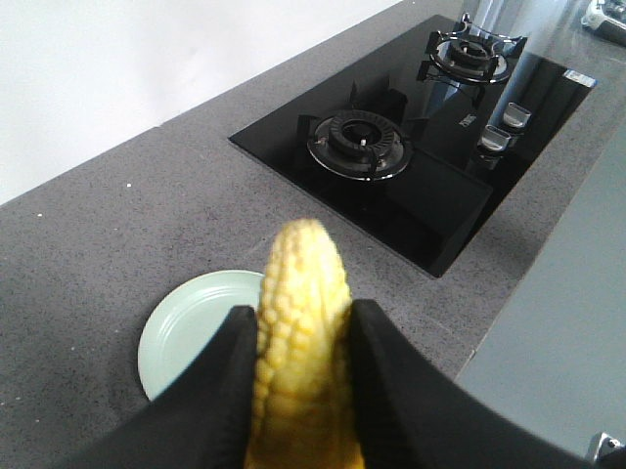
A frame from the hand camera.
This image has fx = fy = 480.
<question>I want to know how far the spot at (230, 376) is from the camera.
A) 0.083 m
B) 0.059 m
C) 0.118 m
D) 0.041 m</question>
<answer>A)</answer>
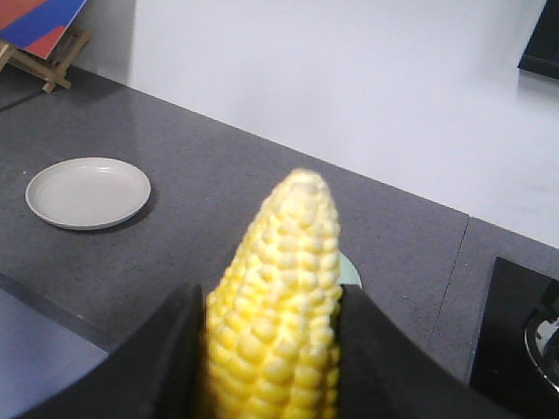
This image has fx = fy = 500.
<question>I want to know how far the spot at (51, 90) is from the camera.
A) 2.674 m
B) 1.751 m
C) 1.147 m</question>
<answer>C)</answer>
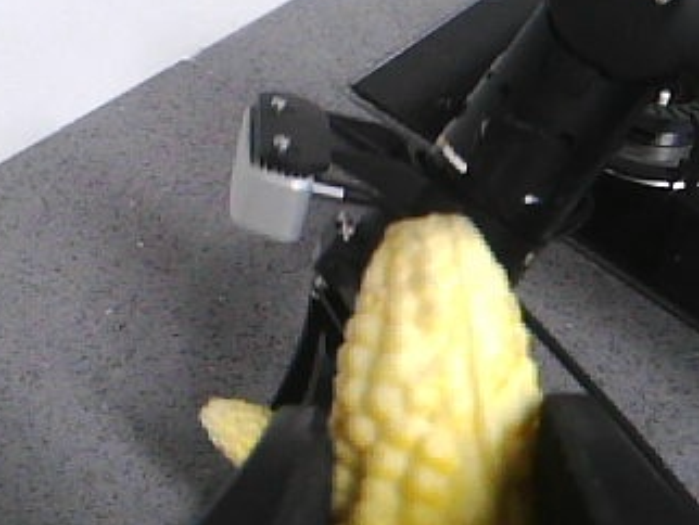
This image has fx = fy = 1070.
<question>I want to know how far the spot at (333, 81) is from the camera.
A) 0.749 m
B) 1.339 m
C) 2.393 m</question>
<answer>A)</answer>
